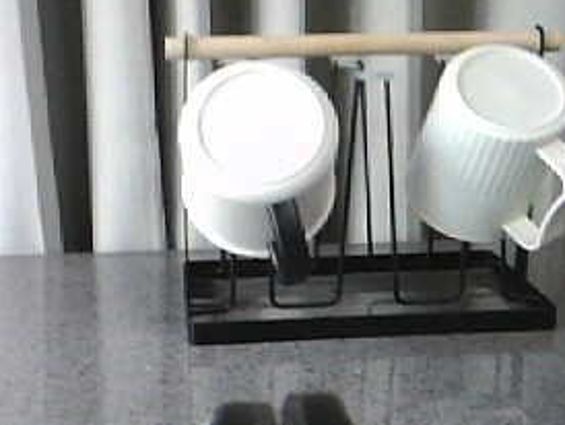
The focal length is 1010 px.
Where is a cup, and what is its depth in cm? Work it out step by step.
Position in the image: (489, 145)
Edge pixels: (473, 240), (541, 58)
Apparent span = √((541 - 473)² + (240 - 58)²) = 194 px
True span ≈ 11.5 cm
Distance = focal length · true span / apparent span = 1010 · 11.5 / 194 = 59.9 cm
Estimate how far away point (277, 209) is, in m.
0.538
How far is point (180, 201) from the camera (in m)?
0.790
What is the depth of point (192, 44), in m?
0.612
